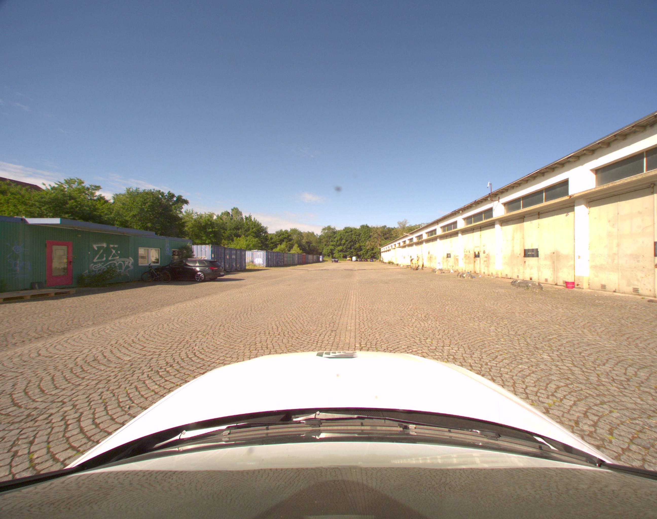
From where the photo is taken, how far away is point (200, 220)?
55.5 meters

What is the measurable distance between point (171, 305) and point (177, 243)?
1299 cm

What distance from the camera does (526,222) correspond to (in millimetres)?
13742

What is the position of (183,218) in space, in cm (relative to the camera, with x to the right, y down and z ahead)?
(-3006, -789, 4944)

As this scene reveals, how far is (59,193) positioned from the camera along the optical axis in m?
28.0

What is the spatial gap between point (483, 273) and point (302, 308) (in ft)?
53.6

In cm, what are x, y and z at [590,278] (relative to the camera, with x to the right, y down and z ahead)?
(1043, 83, 997)

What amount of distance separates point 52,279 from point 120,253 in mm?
3461

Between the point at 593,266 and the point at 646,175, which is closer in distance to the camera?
the point at 646,175

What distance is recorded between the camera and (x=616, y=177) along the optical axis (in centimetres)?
1003

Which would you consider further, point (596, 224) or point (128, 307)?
point (596, 224)

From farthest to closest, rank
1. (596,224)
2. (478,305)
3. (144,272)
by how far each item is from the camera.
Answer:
1. (144,272)
2. (596,224)
3. (478,305)

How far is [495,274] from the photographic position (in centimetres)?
1671

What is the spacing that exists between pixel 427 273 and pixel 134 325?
67.9 feet

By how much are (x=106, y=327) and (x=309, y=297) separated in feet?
18.2

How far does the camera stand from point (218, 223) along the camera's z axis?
6333 cm

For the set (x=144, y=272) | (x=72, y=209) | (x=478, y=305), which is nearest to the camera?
(x=478, y=305)

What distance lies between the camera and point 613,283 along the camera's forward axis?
9.08 meters

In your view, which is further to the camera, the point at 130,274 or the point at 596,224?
the point at 130,274

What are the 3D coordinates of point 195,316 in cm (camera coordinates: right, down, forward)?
(-354, 148, 630)

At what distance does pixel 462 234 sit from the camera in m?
22.0

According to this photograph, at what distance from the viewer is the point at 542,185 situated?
40.4ft

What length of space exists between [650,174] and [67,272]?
74.7 ft
